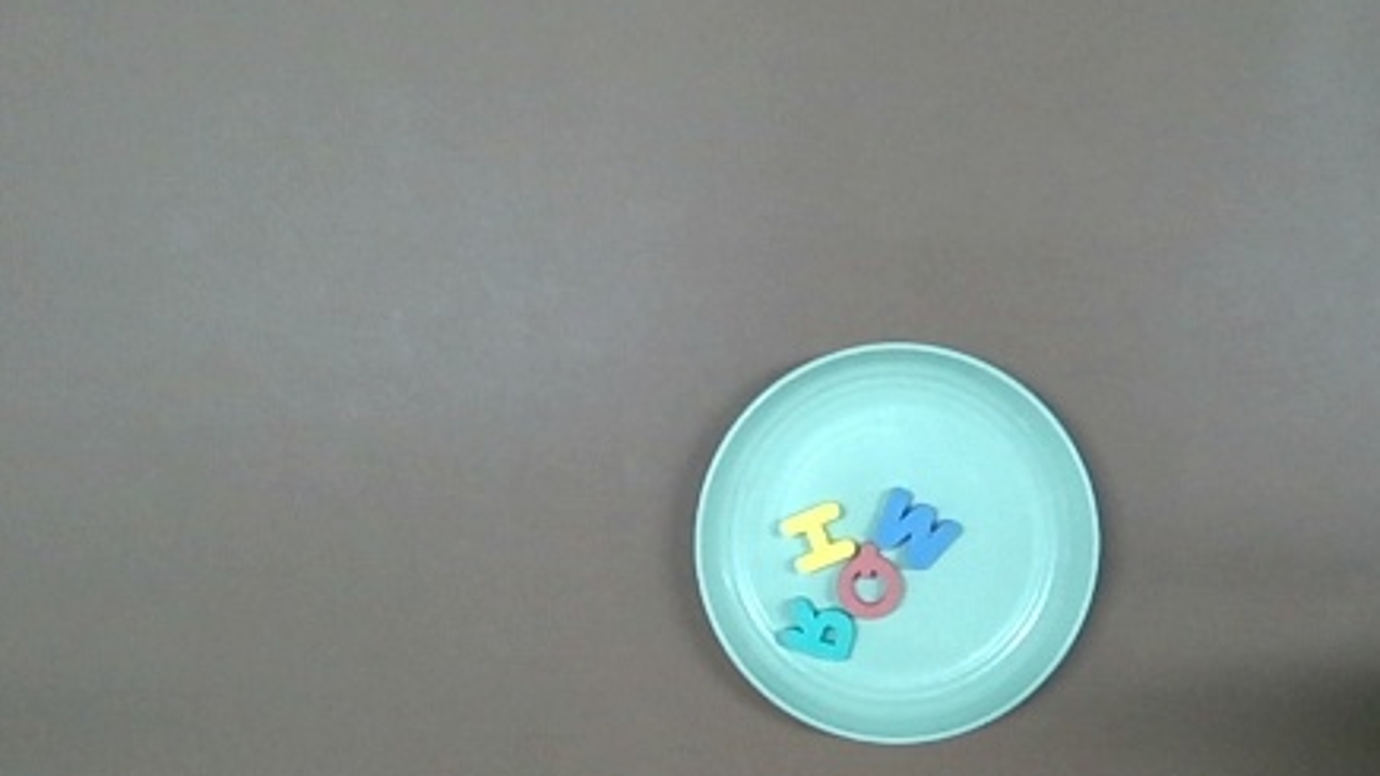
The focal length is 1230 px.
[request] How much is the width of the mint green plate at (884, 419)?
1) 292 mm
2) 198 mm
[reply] 2
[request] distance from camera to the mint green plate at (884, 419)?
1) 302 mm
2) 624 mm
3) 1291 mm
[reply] 2
